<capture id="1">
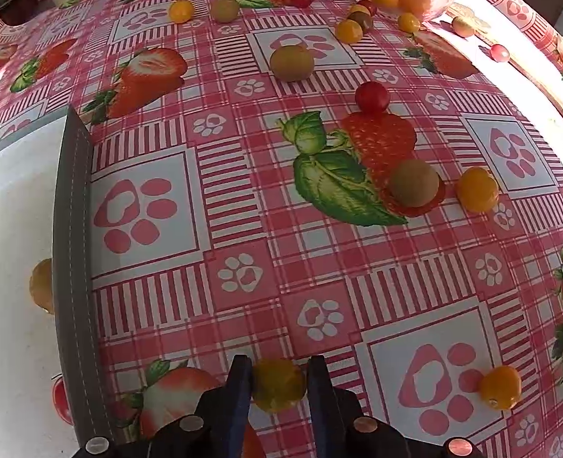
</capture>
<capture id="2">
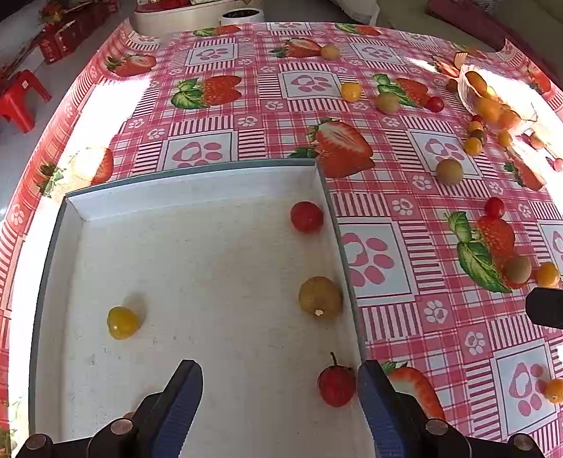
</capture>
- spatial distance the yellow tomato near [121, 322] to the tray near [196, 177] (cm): 12
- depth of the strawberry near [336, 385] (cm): 16
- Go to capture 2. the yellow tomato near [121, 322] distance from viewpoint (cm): 17
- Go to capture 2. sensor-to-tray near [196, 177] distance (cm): 23
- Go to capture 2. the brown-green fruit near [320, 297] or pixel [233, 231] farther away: pixel [233, 231]
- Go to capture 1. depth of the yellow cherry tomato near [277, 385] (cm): 11
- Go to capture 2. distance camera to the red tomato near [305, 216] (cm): 22
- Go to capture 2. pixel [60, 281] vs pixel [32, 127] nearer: pixel [60, 281]
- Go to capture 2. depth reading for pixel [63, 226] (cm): 21
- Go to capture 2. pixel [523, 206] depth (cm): 27
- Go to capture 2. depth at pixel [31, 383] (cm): 13
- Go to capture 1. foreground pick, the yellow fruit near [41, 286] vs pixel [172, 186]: yellow fruit near [41, 286]
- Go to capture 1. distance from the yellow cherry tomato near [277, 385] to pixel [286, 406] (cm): 1
